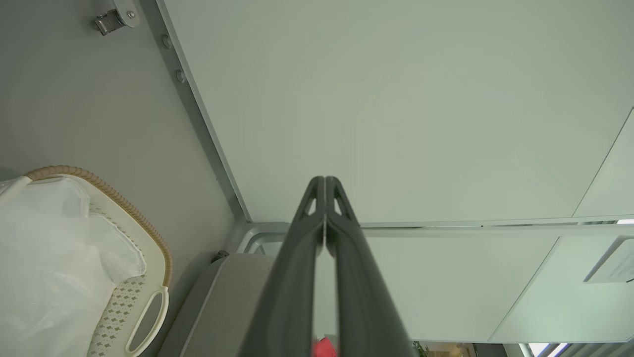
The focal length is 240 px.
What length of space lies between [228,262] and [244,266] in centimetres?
5.6

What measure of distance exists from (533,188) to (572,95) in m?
0.290

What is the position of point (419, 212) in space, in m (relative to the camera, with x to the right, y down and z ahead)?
(0.348, 0.144, 0.828)

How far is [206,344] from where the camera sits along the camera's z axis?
0.519 m

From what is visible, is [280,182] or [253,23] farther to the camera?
[280,182]

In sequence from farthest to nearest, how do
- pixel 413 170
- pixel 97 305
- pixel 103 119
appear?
pixel 413 170 → pixel 103 119 → pixel 97 305

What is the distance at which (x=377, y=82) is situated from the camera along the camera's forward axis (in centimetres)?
59.3

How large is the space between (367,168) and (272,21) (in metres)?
0.467

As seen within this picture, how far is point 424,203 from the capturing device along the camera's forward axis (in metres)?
0.801

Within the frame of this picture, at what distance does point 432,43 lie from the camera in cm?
52.4

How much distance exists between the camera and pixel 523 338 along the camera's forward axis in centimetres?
125.5

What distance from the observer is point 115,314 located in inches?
15.90

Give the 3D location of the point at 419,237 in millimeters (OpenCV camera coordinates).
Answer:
(372, 245, 885)

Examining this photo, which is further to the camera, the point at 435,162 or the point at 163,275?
the point at 435,162

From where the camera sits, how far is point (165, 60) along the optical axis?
25.42 inches

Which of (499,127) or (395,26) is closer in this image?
(395,26)

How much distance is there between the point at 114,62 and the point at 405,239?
0.990m

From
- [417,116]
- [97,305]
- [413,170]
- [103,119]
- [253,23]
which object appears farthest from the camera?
[413,170]

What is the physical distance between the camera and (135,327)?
0.383 metres

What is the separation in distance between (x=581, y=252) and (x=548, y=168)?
468 mm

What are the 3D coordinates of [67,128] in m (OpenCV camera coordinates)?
(-0.448, -0.075, 0.411)

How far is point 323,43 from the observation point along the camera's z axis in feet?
1.837

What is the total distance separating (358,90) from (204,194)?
1.906 feet
